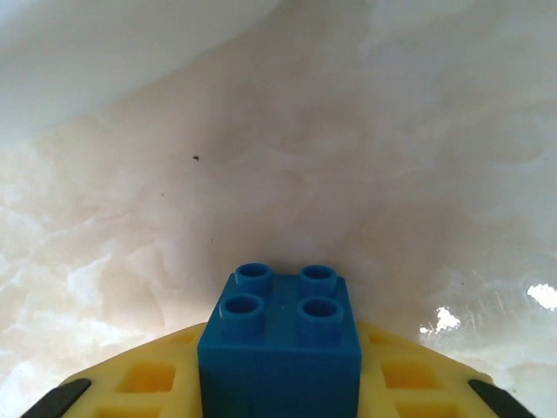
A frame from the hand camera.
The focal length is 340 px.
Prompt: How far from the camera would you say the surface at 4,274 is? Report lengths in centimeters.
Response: The surface at 4,274 sits about 12 centimeters away.

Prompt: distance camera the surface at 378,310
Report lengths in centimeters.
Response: Looks like 9 centimeters.

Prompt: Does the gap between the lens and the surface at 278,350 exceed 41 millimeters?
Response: yes

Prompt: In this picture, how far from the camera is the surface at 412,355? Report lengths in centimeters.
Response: 7 centimeters.

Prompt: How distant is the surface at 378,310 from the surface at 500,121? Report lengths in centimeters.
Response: I'd say 6 centimeters.

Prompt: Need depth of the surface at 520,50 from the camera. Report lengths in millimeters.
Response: It's about 73 millimeters away.

